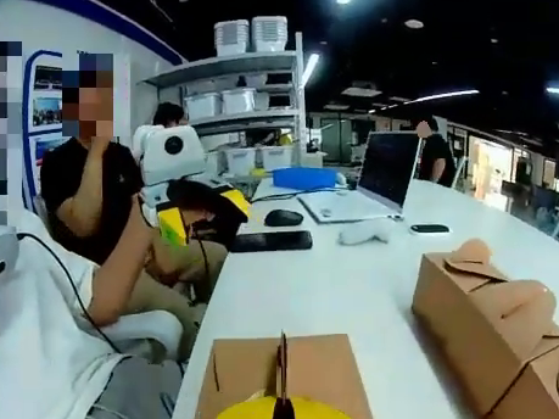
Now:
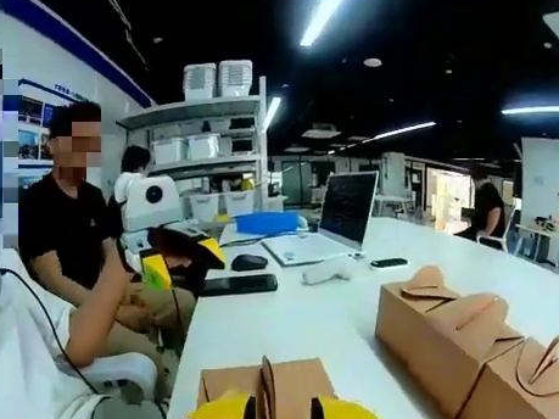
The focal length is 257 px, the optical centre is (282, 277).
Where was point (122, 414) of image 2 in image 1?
[141, 376]
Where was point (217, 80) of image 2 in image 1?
[250, 36]
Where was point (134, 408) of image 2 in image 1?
[155, 369]
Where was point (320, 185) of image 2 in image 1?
[360, 143]
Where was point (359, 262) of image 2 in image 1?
[399, 225]
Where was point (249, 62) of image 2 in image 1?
[283, 18]
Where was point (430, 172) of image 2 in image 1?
[472, 140]
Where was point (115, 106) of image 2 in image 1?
[143, 66]
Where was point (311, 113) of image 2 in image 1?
[350, 71]
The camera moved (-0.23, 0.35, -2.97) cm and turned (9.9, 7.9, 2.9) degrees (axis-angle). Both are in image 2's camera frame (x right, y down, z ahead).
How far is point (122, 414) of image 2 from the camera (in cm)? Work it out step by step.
Match in image 1: (141, 376)
Lens distortion: too large to triangulate
Depth by eye ≈ 29.9 cm
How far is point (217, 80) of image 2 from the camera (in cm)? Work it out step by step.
Match in image 1: (250, 36)
Lens distortion: too large to triangulate
Depth by eye ≈ 185.5 cm
